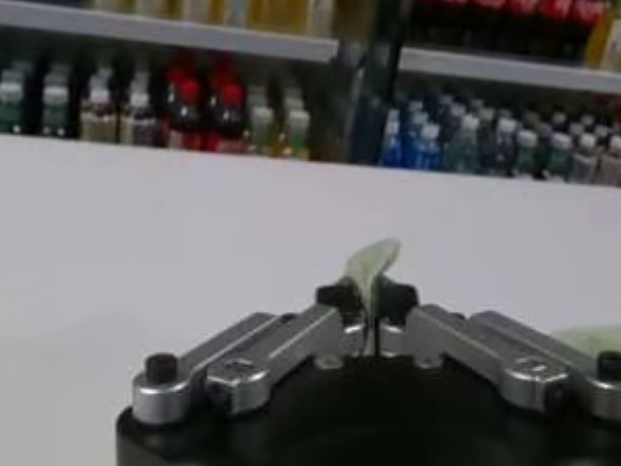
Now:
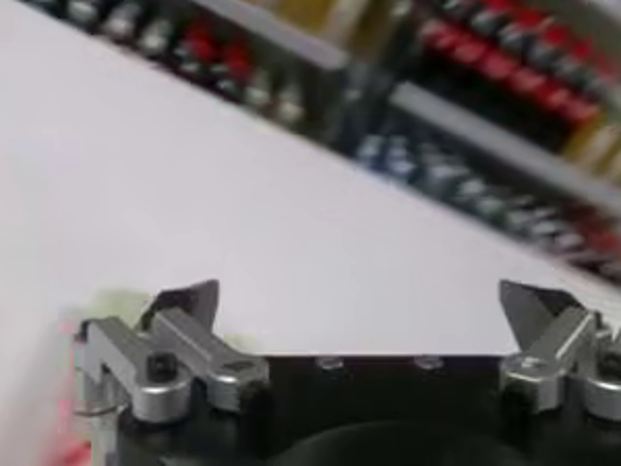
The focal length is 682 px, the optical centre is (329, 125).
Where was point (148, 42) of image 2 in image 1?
[133, 102]
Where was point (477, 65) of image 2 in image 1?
[471, 2]
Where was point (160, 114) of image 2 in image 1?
[179, 204]
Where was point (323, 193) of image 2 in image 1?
[388, 221]
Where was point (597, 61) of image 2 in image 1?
out of view
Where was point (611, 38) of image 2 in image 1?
out of view
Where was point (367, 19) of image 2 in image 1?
out of view
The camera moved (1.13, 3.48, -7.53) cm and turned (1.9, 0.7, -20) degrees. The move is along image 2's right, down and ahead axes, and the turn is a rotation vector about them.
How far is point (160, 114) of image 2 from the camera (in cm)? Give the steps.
Match in image 1: (179, 204)
Lens distortion: small
With the camera's turn undone = (179, 204) rotated by (-1.9, -0.7, 20) degrees = (148, 169)
Disparity in y = 169 - 114 = 55 px
Pixels from centre = 169 - 125 = 44 px
Depth = (focal length * move down - pixels from centre * move ahead) / disparity = (682 * 3.48 - 44 * (-7.53)) / 55 = (2373.36 - (-331.32)) / 55 = 2704.68 / 55 = 49.2 cm
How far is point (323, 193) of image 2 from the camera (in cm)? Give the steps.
Match in image 1: (388, 221)
Lens distortion: small
With the camera's turn undone = (388, 221) rotated by (-1.9, -0.7, 20) degrees = (340, 257)
Disparity in y = 257 - 193 = 64 px
Pixels from centre = 257 - 125 = 132 px
Depth = (focal length * move down - pixels from centre * move ahead) / disparity = (682 * 3.48 - 132 * (-7.53)) / 64 = (2373.36 - (-993.96)) / 64 = 3367.32 / 64 = 52.6 cm
